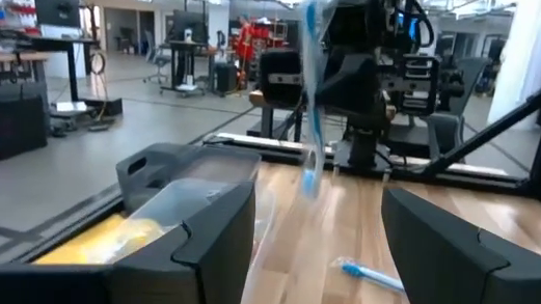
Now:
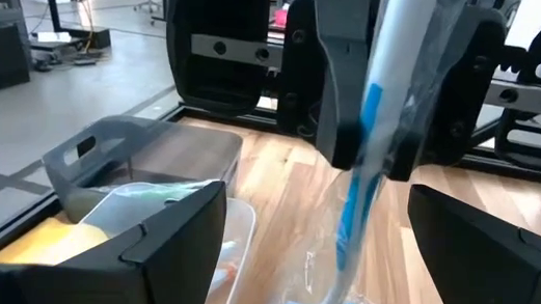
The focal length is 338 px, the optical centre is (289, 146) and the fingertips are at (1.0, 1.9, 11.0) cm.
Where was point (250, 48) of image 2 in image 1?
[291, 77]
